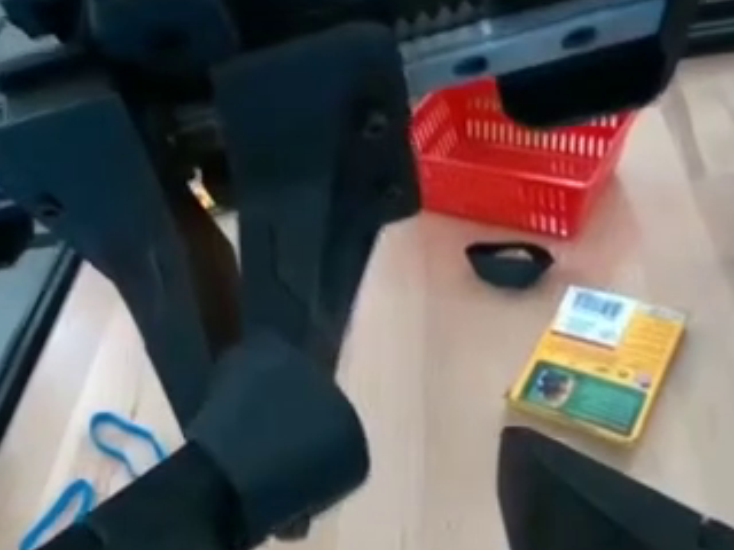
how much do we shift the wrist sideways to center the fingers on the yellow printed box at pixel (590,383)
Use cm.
14.6 cm right, more or less.
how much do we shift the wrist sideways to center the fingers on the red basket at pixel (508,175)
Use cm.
12.1 cm right, more or less.
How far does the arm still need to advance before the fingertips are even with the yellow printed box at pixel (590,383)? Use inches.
11.2 in along the approach axis.
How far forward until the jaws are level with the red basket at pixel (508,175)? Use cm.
Approximately 40.7 cm.
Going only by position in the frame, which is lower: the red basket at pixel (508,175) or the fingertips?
The fingertips are lower in the frame.
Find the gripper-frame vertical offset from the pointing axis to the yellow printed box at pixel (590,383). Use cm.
You'd move 11.7 cm down.
